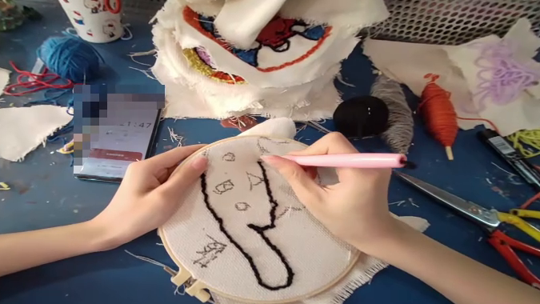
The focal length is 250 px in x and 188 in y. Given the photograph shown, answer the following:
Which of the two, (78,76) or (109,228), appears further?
(78,76)

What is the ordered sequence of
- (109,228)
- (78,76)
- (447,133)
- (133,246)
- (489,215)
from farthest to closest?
1. (447,133)
2. (489,215)
3. (78,76)
4. (133,246)
5. (109,228)

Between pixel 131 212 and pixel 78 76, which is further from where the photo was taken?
pixel 78 76

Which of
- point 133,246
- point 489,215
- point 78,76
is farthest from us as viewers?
point 489,215

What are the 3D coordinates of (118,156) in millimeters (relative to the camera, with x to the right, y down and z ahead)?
(-165, 4, 248)

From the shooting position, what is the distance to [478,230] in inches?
12.94

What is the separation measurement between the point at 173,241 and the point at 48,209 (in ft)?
0.476

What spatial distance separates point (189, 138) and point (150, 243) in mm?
164

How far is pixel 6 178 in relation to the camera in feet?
0.672

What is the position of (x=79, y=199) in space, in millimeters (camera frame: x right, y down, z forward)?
(-192, 62, 213)

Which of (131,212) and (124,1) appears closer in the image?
(131,212)

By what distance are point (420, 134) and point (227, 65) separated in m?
0.268

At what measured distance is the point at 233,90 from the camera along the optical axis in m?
0.297

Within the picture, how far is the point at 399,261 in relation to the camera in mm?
232

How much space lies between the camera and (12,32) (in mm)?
334

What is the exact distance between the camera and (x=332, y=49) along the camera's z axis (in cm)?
34.3

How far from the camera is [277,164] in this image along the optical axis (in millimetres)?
218

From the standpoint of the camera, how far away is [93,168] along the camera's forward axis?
9.17 inches

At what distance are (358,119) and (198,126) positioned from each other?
0.177 meters

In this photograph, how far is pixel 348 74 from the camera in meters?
0.449

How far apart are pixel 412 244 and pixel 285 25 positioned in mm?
327

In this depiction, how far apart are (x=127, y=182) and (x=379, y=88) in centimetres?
35.3

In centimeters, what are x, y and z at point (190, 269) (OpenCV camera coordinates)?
(-6.3, 12.8, 18.5)
